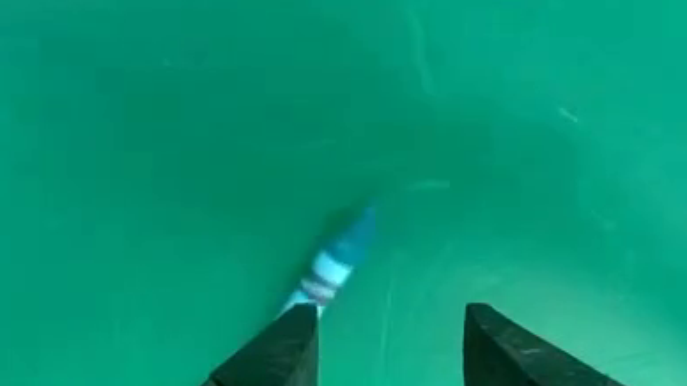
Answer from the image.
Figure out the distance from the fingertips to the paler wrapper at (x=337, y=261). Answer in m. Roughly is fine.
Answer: approx. 0.03 metres
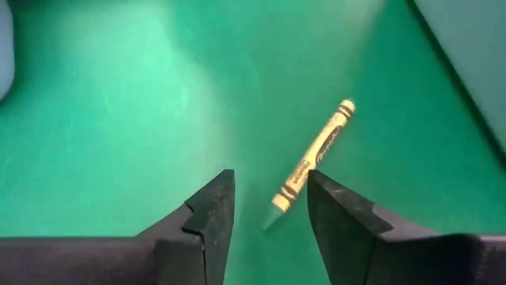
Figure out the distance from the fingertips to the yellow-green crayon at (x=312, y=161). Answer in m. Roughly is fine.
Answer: approx. 0.05 metres
